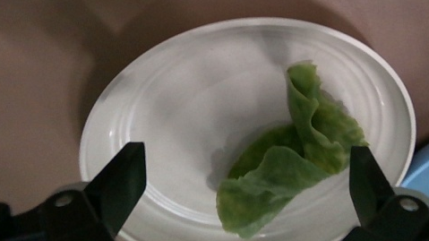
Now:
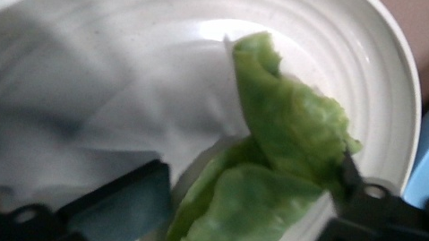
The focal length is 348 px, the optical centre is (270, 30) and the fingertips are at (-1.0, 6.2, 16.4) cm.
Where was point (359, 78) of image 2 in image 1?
[376, 103]
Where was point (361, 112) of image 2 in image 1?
[375, 126]
